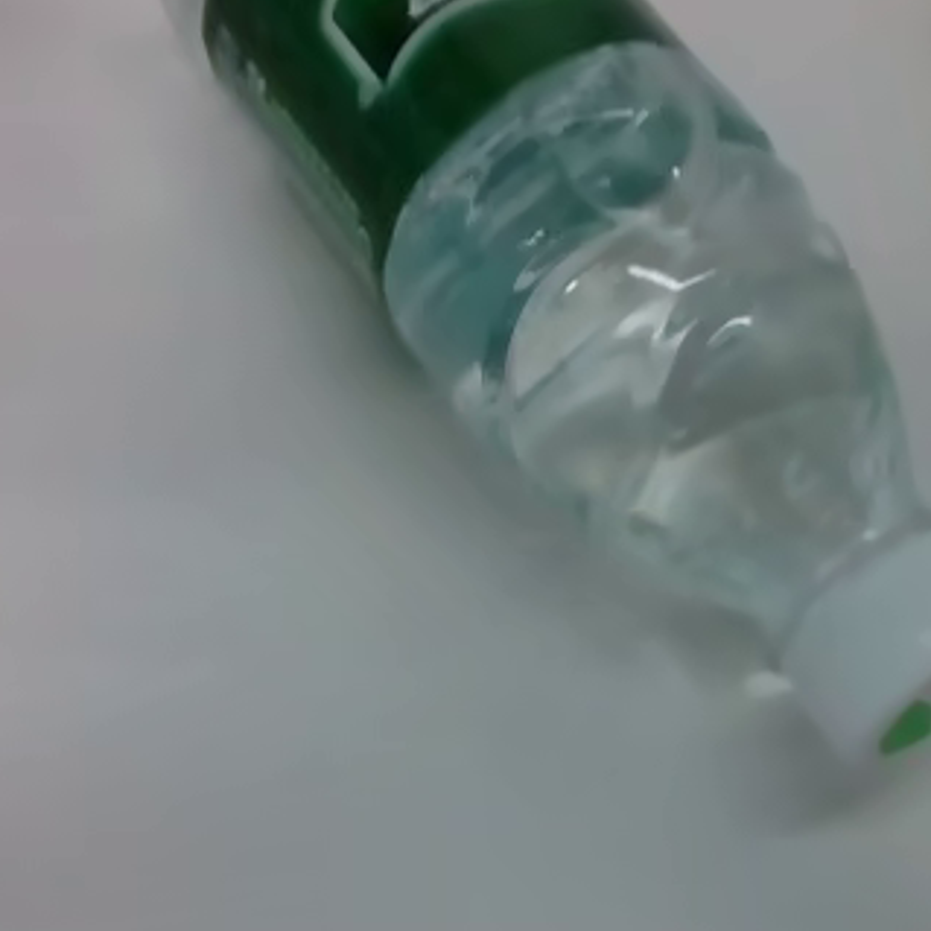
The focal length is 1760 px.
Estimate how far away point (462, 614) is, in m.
0.260
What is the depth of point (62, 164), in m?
0.290
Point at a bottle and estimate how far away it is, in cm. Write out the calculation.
Location: (628, 299)
Edge pixels: (447, 397), (772, 153)
Size in pixels = sqrt((772 - 447)**2 + (397 - 153)**2) = 406 px
True size ~ 5.7 cm
Distance from the camera = focal length * true size / size in pixels = 1760 * 5.7 / 406 = 24.7 cm
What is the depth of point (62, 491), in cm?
25.8
